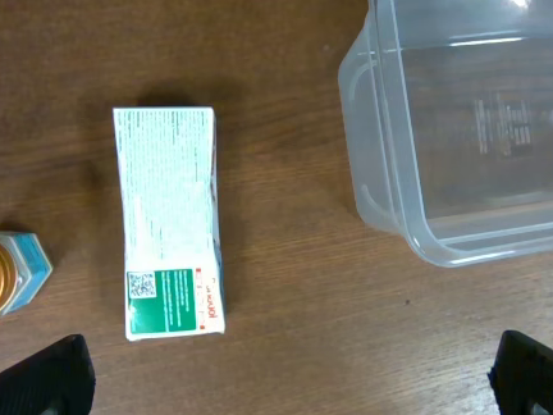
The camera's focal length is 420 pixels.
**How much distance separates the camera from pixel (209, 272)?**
219 millimetres

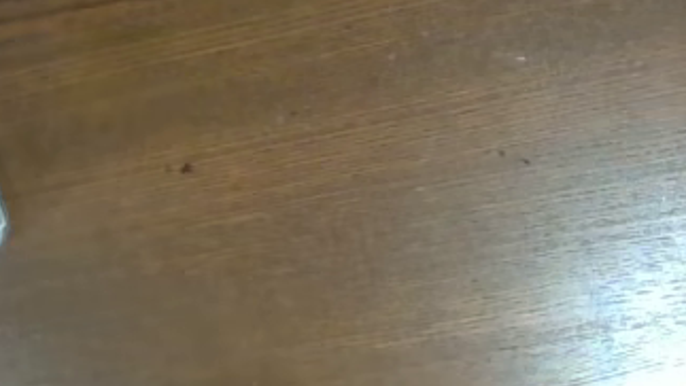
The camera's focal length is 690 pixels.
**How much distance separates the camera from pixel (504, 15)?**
295 millimetres

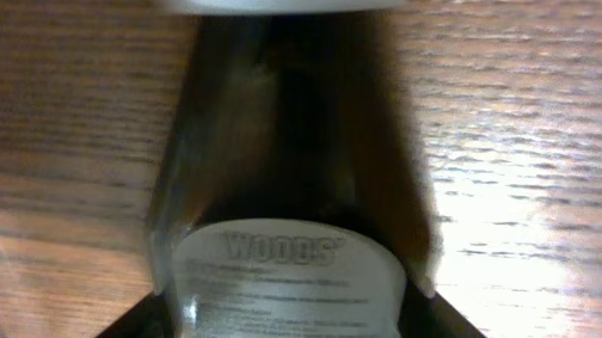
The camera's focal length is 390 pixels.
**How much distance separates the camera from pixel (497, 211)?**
89 millimetres

